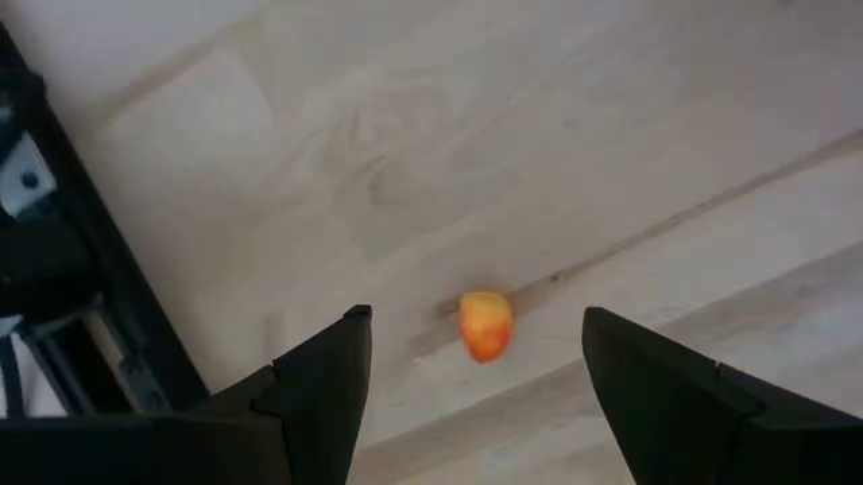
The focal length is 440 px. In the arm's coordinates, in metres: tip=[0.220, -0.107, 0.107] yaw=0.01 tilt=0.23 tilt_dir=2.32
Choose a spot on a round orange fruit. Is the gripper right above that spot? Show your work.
Round orange fruit: at (483, 305)
Where the gripper would land: (492, 240)
Offset right in the picture ≈ -0.003 m
Offset up in the picture ≈ -0.029 m
Picture right, in the arm's axes = (cos(yaw), sin(yaw)) = (cos(0.01), sin(0.01)) = (1.000, 0.010)
Picture up, in the arm's axes = (-sin(yaw), cos(yaw)) = (-0.010, 1.000)
Move = offset right × picture right + offset up × picture up = -0.003 × (1.000, 0.010) + (-0.029) × (-0.010, 1.000) = (-0.003, -0.029) m
Target = tip + move = (0.220, -0.107) + (-0.003, -0.029) = (0.217, -0.136) m
Distance to move = √((-0.003)² + (-0.029)²) = 0.029 m
Lined up (within 0.02 m)? 0.029 ≥ 0.02, so no
